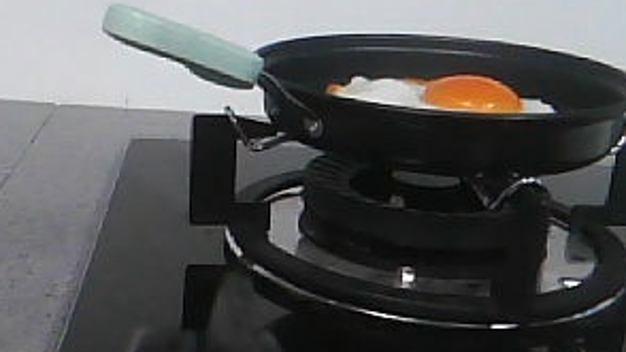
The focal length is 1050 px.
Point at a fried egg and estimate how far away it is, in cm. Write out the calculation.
Location: (439, 92)
Edge pixels: (326, 88), (520, 95)
Apparent size = √((520 − 326)² + (95 − 88)²) = 194 px
Actual size ≈ 8.4 cm
Depth = focal length × actual size ÷ apparent size = 1050 × 8.4 ÷ 194 = 45.5 cm
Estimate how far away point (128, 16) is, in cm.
37.0
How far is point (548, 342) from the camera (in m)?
0.399
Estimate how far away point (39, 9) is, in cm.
72.6
